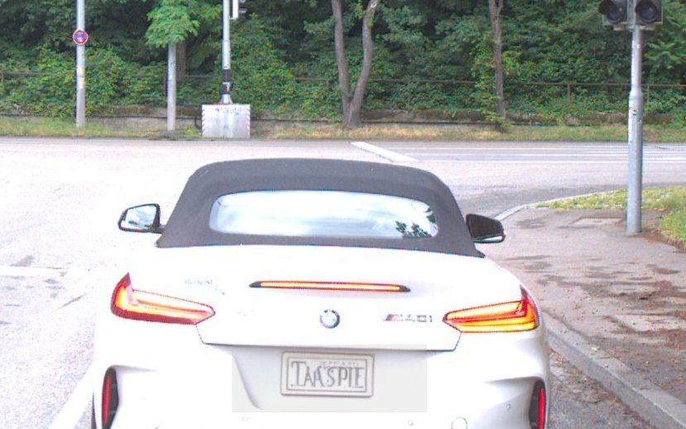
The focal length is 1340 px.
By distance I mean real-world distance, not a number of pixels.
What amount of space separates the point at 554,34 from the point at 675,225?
26630 mm

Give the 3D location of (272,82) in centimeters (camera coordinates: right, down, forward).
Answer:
(-218, -387, 4108)

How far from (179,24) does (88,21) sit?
4456 mm

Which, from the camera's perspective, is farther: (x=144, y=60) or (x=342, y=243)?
(x=144, y=60)

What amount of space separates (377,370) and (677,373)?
3.48 metres

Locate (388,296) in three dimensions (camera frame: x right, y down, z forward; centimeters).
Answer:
(16, 28, 488)

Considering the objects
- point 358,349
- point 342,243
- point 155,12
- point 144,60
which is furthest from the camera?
point 144,60

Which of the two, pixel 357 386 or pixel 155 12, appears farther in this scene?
pixel 155 12

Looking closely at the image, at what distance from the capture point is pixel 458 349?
487cm

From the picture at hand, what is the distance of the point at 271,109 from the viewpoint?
134 ft

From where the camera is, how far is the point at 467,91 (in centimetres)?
4178

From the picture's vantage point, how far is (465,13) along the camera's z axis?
1739 inches

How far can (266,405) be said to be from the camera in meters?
4.79

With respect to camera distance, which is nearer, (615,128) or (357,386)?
(357,386)

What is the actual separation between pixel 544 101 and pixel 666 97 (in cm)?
383

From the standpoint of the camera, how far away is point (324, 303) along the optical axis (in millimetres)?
4887

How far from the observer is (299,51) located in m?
44.6

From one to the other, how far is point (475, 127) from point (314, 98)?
4995mm

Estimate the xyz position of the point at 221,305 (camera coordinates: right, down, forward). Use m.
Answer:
(-0.44, 0.31, 4.90)

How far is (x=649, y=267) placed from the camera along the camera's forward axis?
502 inches

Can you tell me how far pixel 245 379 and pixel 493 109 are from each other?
36697 millimetres

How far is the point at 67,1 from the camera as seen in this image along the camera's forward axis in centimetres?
4183

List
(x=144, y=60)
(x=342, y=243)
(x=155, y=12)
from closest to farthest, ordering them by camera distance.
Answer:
1. (x=342, y=243)
2. (x=155, y=12)
3. (x=144, y=60)
